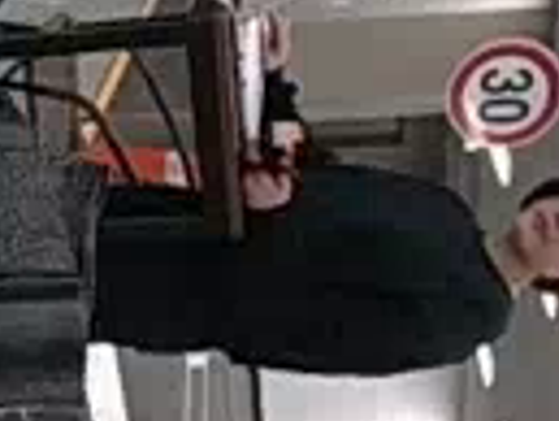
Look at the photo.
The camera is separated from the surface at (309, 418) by 9.87 m.
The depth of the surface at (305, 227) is 1.60 m.
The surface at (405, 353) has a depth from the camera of 1.65 m.
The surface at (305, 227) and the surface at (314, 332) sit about 0.18 m from each other.
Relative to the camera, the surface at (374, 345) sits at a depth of 1.63 m.
